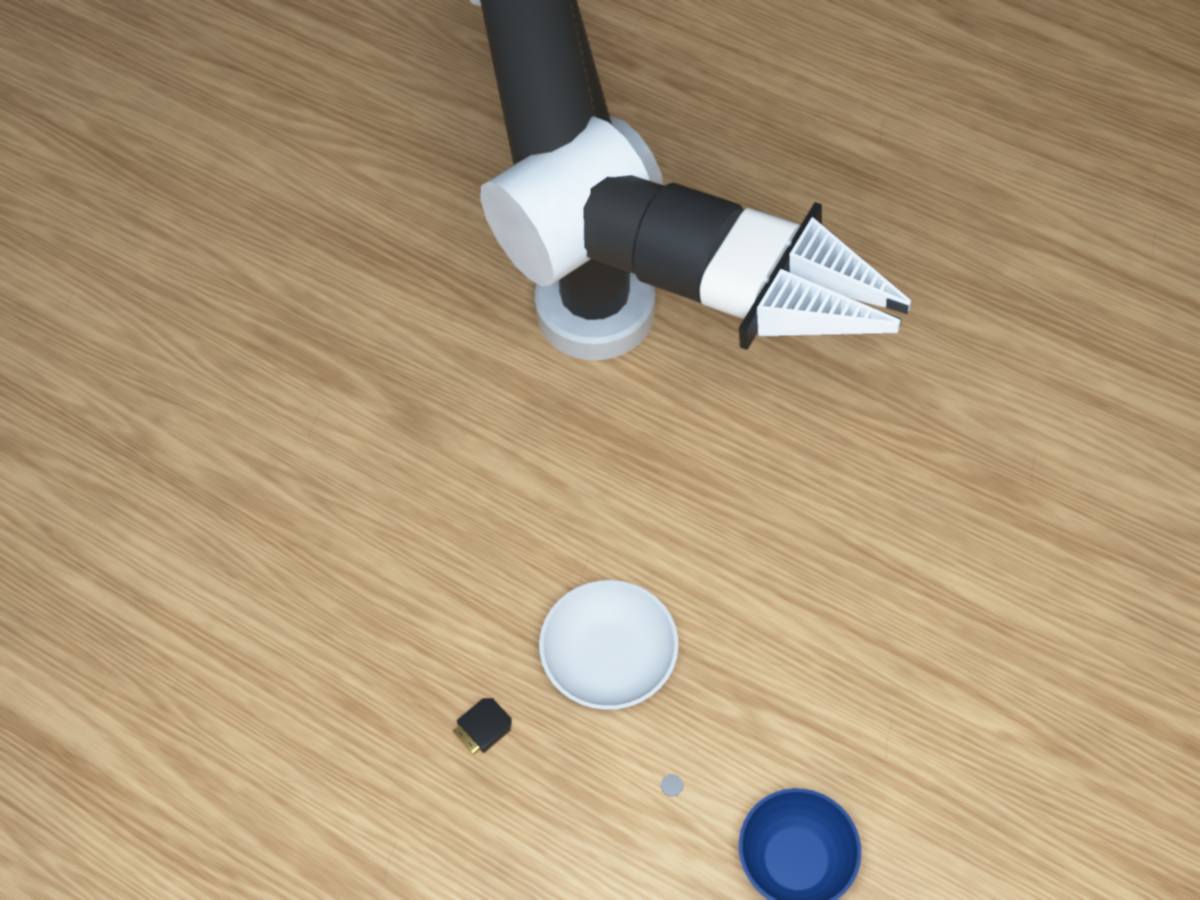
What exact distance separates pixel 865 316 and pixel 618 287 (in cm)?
41.2

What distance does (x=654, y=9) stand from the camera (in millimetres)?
1645

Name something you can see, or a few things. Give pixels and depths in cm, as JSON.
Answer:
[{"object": "coin", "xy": [672, 785], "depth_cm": 121.7}, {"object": "bowl", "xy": [799, 846], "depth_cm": 118.9}]

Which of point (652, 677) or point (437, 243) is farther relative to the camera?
point (437, 243)

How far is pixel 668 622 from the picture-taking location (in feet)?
4.144

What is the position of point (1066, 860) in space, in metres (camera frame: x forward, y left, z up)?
(1.183, -0.358, -0.315)

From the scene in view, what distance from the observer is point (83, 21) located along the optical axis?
5.431 feet

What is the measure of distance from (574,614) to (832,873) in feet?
0.959

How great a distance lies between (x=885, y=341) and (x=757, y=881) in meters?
0.521

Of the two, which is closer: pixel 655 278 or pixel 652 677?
pixel 655 278

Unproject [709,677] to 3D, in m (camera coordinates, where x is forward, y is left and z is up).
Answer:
(1.264, -0.090, -0.186)

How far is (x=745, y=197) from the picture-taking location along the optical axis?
4.968 ft

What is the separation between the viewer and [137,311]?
1.462 meters

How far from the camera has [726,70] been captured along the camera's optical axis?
1599 mm

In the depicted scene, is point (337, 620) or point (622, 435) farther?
point (622, 435)

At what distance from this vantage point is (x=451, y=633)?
1289mm

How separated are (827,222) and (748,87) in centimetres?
18.9

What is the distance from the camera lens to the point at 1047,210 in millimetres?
1497
